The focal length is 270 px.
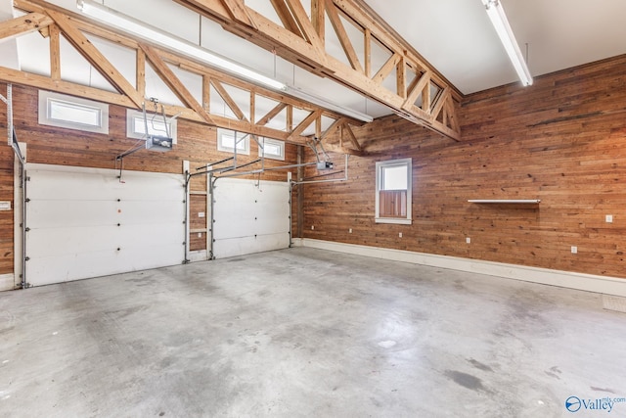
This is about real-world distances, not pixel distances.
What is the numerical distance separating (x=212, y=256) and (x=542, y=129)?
758 centimetres

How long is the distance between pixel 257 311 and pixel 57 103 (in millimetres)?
5411

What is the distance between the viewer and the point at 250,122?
15.6ft

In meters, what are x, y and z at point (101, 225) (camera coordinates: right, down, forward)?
(-4.28, 0.34, 5.45)

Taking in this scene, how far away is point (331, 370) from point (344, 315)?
3.85 feet

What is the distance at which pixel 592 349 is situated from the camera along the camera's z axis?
2600 millimetres

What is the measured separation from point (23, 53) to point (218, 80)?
2.79 m

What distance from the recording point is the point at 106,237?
550cm

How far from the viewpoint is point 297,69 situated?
4.44 metres

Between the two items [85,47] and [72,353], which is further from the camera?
[85,47]

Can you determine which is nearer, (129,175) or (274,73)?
(274,73)

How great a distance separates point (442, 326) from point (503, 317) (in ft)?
2.97

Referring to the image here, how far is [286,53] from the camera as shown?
2.43 m

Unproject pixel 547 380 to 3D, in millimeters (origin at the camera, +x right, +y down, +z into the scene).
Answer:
(1878, 1372, 2162)

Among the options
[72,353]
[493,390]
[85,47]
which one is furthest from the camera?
[85,47]

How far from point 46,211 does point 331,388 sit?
5.87m

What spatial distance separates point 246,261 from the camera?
6.78 meters

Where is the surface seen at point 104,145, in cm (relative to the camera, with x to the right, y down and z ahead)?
(-426, -130, 550)

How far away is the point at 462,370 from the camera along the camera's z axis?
7.51ft

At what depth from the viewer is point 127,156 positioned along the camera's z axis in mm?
5762

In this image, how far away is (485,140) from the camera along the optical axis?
5.41 meters

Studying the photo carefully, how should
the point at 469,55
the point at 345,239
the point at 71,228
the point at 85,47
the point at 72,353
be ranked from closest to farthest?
the point at 72,353 < the point at 85,47 < the point at 469,55 < the point at 71,228 < the point at 345,239

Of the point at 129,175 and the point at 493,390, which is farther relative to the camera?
the point at 129,175
